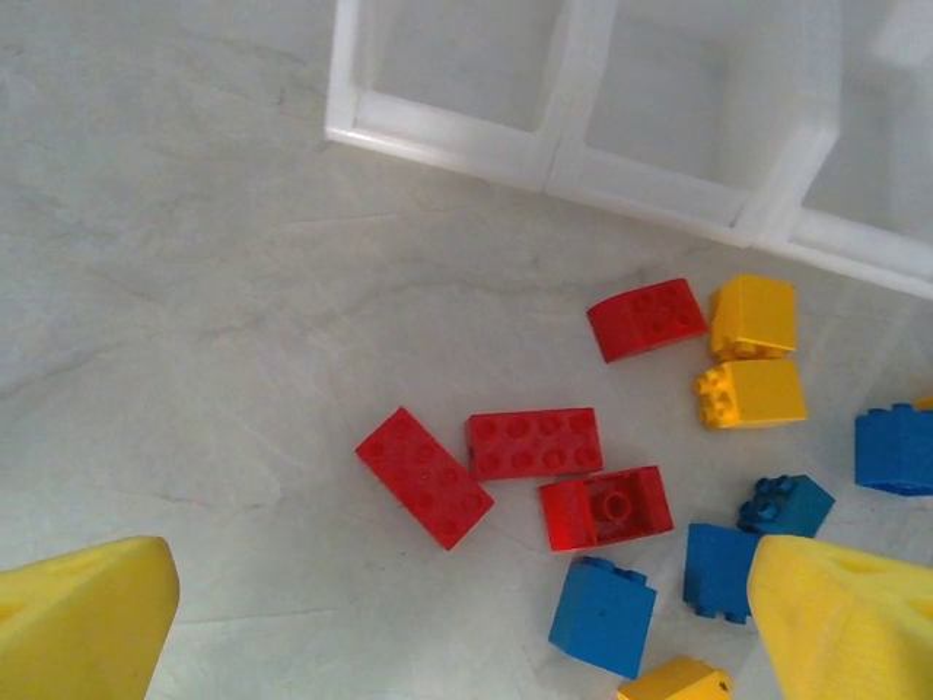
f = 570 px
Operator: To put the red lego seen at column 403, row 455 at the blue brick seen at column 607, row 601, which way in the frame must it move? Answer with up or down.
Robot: down
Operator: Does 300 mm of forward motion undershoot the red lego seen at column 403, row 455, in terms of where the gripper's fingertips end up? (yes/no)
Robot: no
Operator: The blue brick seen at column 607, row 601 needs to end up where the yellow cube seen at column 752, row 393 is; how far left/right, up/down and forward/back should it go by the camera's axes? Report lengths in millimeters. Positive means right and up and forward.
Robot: [+83, +89, +37]
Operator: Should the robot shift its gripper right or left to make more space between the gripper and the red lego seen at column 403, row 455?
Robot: right
